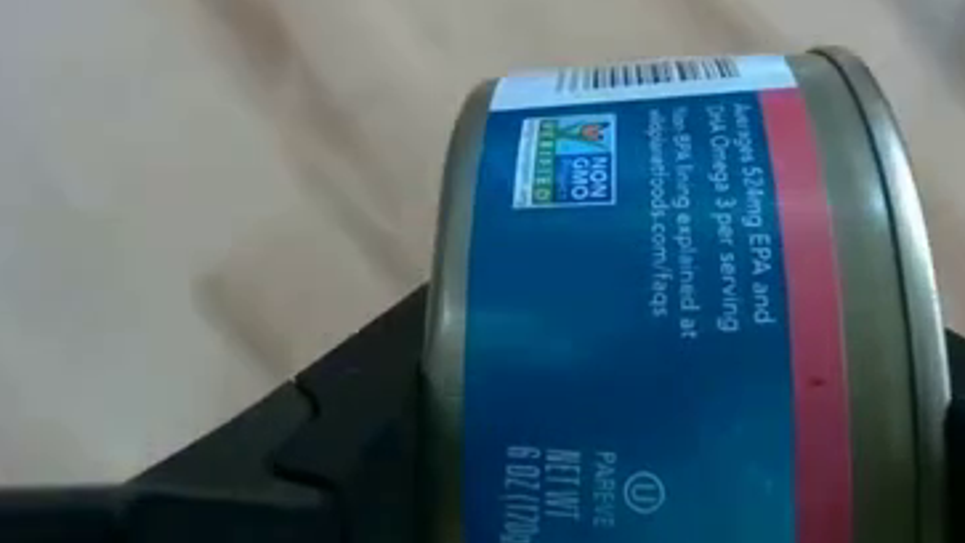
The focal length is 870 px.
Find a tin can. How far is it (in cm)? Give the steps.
Location: (692, 347)
Edge pixels: (426, 351), (942, 351)
Size in pixels = 942 - 426 = 516 px
Actual size: about 4.4 cm
Depth = focal length * actual size / size in pixels = 870 * 4.4 / 516 = 7.4 cm
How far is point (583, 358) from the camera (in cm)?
7.3
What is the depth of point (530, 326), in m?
0.07
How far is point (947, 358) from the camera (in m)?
0.07
